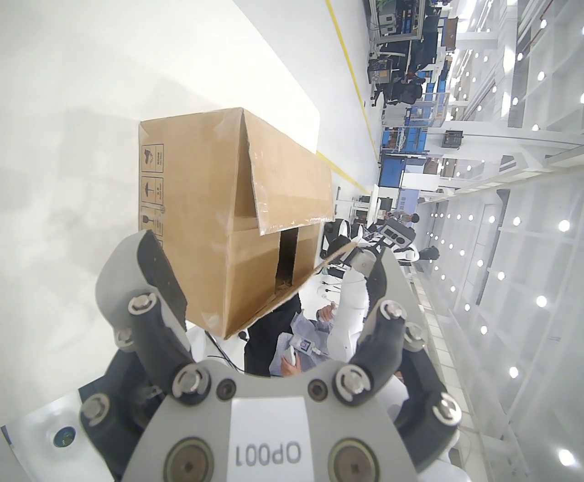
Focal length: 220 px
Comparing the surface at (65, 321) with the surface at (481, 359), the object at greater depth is the surface at (481, 359).
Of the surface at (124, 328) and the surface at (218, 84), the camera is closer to the surface at (124, 328).
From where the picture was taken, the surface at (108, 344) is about 28.4 centimeters away.
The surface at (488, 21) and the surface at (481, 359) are 909.7 centimeters apart.
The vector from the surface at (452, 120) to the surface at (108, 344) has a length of 894.1 centimeters.
